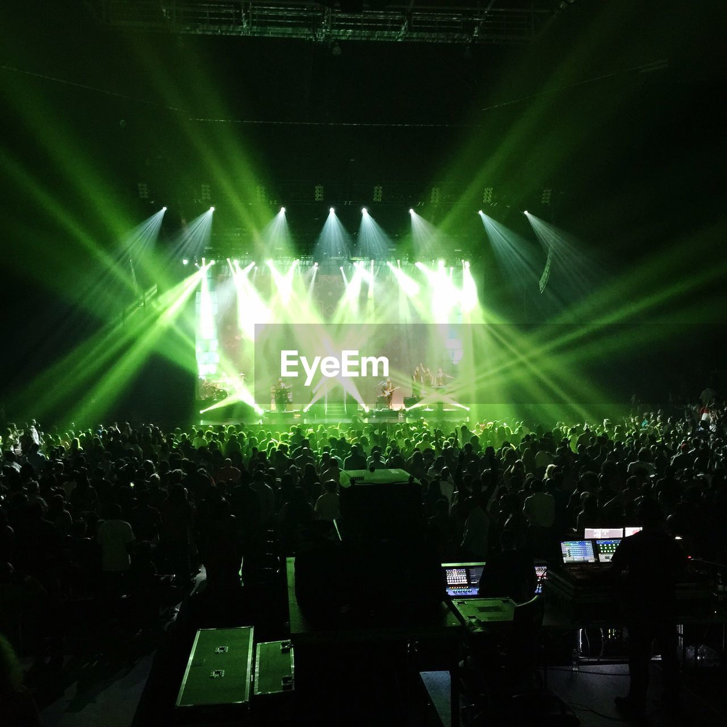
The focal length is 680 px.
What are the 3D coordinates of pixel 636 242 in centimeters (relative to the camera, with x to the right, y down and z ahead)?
(657, -291, 1638)

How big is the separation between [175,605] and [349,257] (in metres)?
14.2

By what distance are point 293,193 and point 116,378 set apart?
24.4 feet

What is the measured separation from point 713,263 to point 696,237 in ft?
4.04

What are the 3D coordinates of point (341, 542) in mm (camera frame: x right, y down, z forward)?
(-117, 932, 3549)

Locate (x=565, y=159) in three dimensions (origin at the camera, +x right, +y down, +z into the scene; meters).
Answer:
(3.95, -3.98, 13.27)

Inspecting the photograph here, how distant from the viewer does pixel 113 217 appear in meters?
14.7

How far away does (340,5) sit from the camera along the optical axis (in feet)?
21.7

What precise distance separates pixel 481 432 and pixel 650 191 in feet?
20.3

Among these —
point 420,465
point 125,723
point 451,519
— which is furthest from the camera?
point 420,465

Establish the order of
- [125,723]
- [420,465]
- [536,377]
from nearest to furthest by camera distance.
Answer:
1. [125,723]
2. [420,465]
3. [536,377]

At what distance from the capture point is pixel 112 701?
4.99 metres

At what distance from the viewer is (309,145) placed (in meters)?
13.6

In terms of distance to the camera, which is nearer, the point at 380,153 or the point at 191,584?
the point at 191,584

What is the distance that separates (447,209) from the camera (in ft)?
53.2

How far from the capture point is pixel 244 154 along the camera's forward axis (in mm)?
13617

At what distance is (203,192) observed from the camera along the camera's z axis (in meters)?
14.6

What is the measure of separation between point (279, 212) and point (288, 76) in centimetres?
592

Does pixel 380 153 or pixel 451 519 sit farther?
pixel 380 153

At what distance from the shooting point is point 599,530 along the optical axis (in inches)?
219

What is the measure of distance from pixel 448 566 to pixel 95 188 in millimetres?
10829

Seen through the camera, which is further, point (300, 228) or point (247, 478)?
point (300, 228)

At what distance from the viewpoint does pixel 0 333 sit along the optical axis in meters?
16.9
